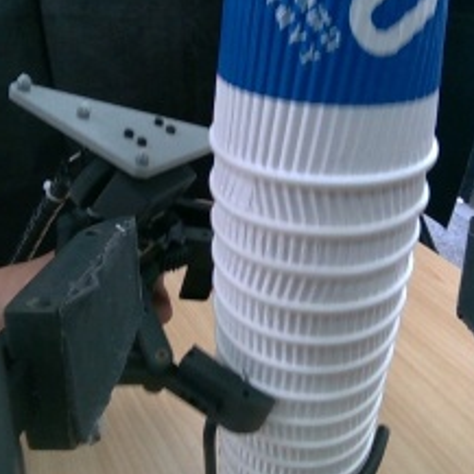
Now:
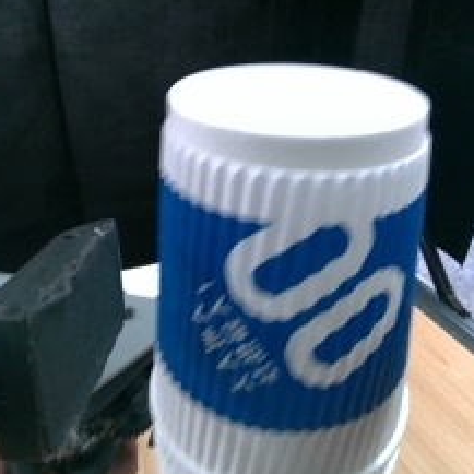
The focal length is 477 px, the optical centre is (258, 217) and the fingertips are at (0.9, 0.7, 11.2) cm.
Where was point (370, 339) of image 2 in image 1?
[416, 15]
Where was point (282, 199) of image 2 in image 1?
out of view
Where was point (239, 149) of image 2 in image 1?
out of view
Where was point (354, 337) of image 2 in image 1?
[404, 6]
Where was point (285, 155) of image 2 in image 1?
out of view
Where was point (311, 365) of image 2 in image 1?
[368, 29]
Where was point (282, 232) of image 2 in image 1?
out of view
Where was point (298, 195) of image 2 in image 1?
out of view
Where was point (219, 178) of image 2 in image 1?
out of view
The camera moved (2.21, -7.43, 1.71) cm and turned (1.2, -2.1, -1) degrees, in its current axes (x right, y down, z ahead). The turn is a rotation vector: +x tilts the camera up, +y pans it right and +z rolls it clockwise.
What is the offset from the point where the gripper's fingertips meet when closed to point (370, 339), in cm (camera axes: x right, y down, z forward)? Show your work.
In image 1: (416, 15)
Lens distortion: small
With the camera's turn undone = (416, 15) rotated by (-1.2, 2.1, 1) degrees = (438, 27)
Disparity in y = 27 − 339 = -312 px
Pixels from centre = 27 − 217 = -190 px
Depth = (focal length × move down − pixels from centre × move ahead) / disparity = (477 × (-7.43) − (-190) × 1.71) / (-312) = (-3544.11 − (-324.9)) / (-312) = -3219.21 / (-312) = 10.3 cm
Right of the camera = (x − centre x) × depth / focal length = (370 − 258) × 10.3 / 477 = 2.4 cm
Down from the camera = (y − centre y) × depth / focal length = (339 − 217) × 10.3 / 477 = 2.6 cm
Offset = (right, down, depth) − fingertips = (2.4, 2.6, 10.3) − (0.9, 0.7, 11.2) = (1.5, 1.9, -0.9) cm
Between the fingers? maybe
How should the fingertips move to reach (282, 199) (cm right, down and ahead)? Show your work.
In image 1: out of view, so can't triangulate
Depth ≈ 9.5 cm
Right of the camera = (x − centre x) × depth / focal length = (282 − 258) × 9.5 / 477 = 0.5 cm
Down from the camera = (y − centre y) × depth / focal length = (199 − 217) × 9.5 / 477 = -0.4 cm
Offset = (right, down, depth) − fingertips = (0.5, -0.4, 9.5) − (0.9, 0.7, 11.2) = (-0.4, -1.1, -1.7) cm
Between the fingers? maybe
